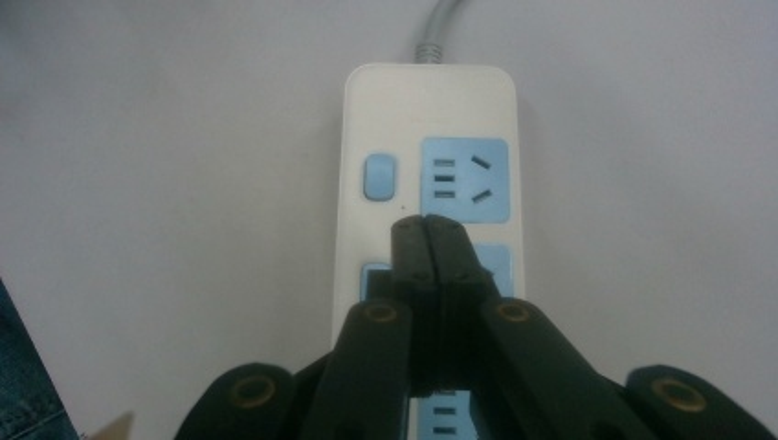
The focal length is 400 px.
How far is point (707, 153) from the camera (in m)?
0.187
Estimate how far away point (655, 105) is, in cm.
19.2
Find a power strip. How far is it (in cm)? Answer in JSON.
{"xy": [430, 125], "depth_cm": 15.9}
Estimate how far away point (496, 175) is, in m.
0.154
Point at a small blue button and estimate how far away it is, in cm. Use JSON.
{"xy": [378, 162], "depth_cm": 15.6}
